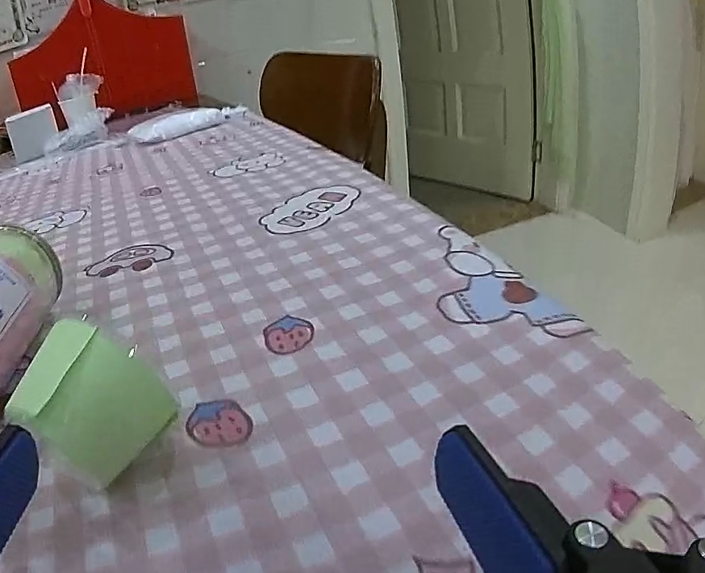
- Given the brown chair at column 327, row 96 and the surface at column 520, row 17, return the one closer to the camera. Tell me briefly.
- The brown chair at column 327, row 96.
- Given the surface at column 478, row 44 and the surface at column 365, row 261, return the one closer to the camera. Tell me briefly.
- The surface at column 365, row 261.
- Given the surface at column 45, row 217 and the pink-and-white checked tablecloth at column 399, row 346, return the one closer to the camera. Tell me briefly.
- The pink-and-white checked tablecloth at column 399, row 346.
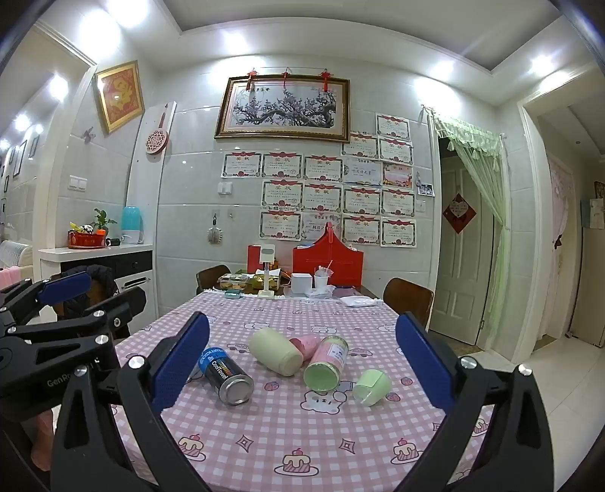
- Given the small green cup at column 373, row 386 and the surface at column 427, row 308, return the one closer to the camera. Tell me briefly.
- The small green cup at column 373, row 386.
- Given the pink-and-green can at column 327, row 363 and the surface at column 371, row 390, return the one closer to the camera. Tell me briefly.
- The surface at column 371, row 390.
- Given the surface at column 202, row 59 and the pink cup at column 307, row 343, return the one closer to the camera. Tell me briefly.
- The pink cup at column 307, row 343.
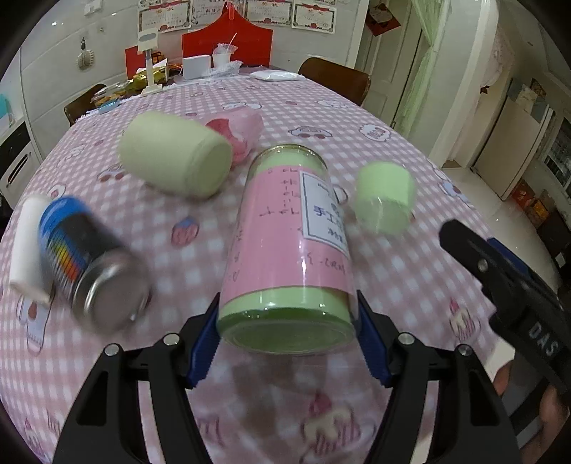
- Given the tabletop at column 393, row 150 and the pale green cup at column 175, row 157, return the one closer to the camera. Tell me briefly.
- The pale green cup.
- Given the surface at column 402, row 235 and the small green cup at column 385, row 200, return the one closer to the camera. Tell me briefly.
- The small green cup at column 385, row 200.
- Given the pink cup at column 237, row 134 and the surface at column 362, row 356, return the one closer to the camera. Tell me briefly.
- The surface at column 362, row 356.
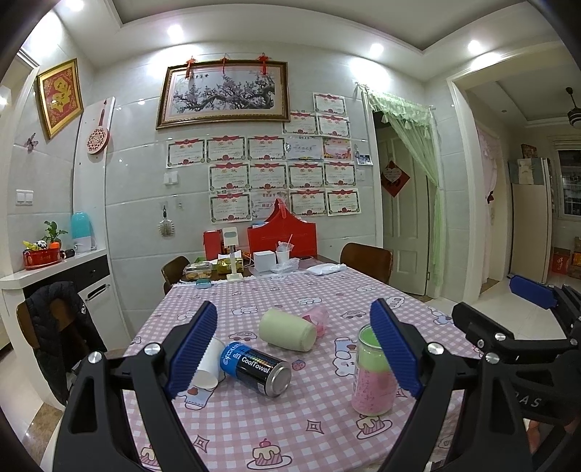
- Given the surface at column 281, row 60 and the can at column 255, row 367, return the one closer to the camera. Tell me briefly.
- The can at column 255, row 367.
- Given the surface at column 207, row 423 and the surface at column 384, row 166, return the one closer to the camera. Tell me briefly.
- The surface at column 207, row 423.
- Given the surface at column 323, row 230 and the surface at column 301, row 272, return the one closer to the camera. Tell me briefly.
- The surface at column 301, row 272.
